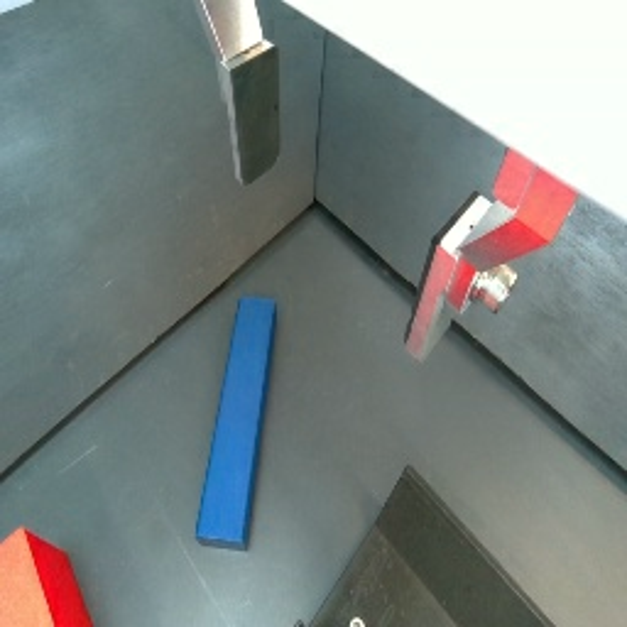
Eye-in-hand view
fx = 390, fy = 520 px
What's the distance to the spot at x=410, y=128 from the camera position? Tell me briefly. Estimated at 356 mm.
What's the distance to the spot at x=586, y=363 from the camera position? Tell me briefly. Estimated at 287 mm.
What's the distance to the spot at x=464, y=454 from the camera position? Tell me briefly. Estimated at 290 mm.
What's the distance to the spot at x=309, y=211 from the camera position? Tell me briefly. Estimated at 412 mm.
